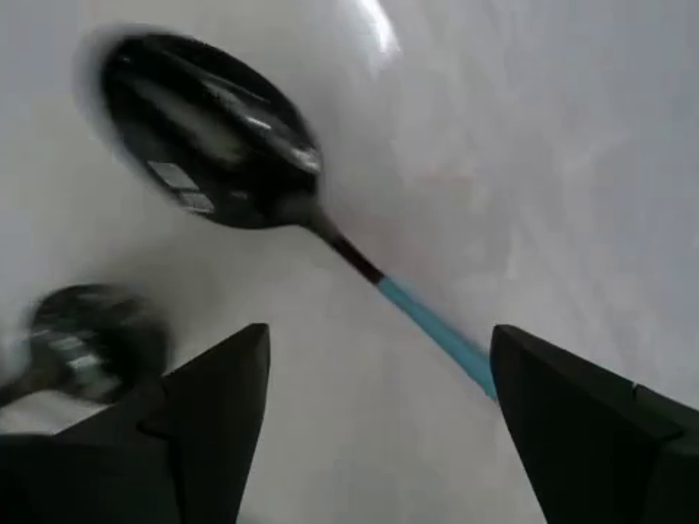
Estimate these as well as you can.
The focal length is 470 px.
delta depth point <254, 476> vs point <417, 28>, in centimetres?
About 3.0 centimeters.
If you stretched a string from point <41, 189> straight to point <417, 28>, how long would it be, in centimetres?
About 11.9 centimeters.
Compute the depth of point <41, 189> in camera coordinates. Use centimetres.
About 13.8 centimeters.
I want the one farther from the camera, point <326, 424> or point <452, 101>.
Point <326, 424>.
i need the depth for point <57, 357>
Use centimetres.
About 13.6 centimeters.
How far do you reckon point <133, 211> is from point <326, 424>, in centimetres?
About 9.2 centimeters.
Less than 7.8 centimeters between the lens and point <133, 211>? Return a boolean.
False
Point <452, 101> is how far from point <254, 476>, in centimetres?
About 13.7 centimeters.
